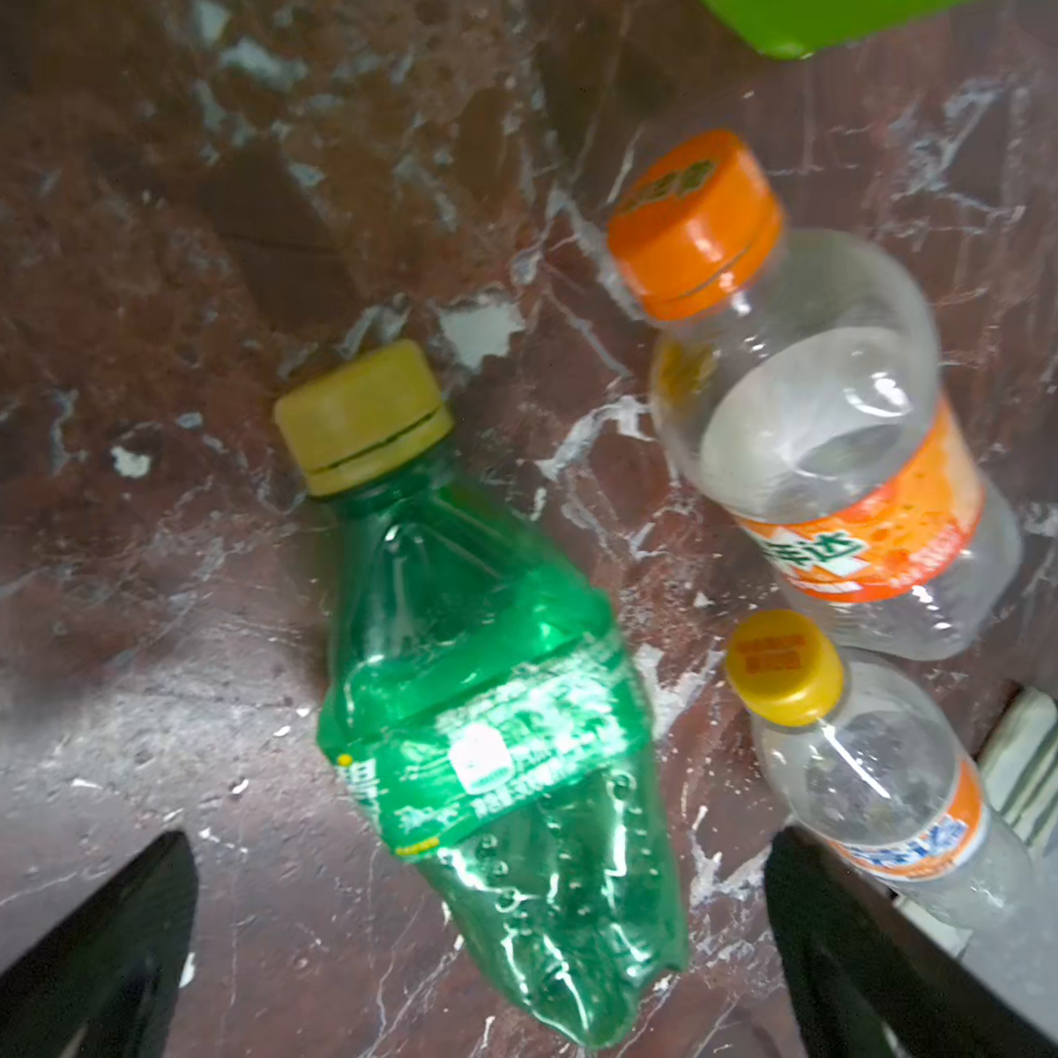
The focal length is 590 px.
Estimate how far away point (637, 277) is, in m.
0.121
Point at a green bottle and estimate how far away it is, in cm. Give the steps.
Position in the image: (487, 743)
Endpoints: (275, 417), (677, 969)
Size in the image = sqrt((677 - 275)^2 + (969 - 417)^2) = 683 px
Physical size: about 14.9 cm
Depth = focal length * physical size / size in the image = 590 * 14.9 / 683 = 12.9 cm
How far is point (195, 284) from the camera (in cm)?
10.9
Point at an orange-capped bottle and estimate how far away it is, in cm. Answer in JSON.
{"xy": [804, 416], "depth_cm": 12.3}
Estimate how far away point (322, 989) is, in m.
0.164
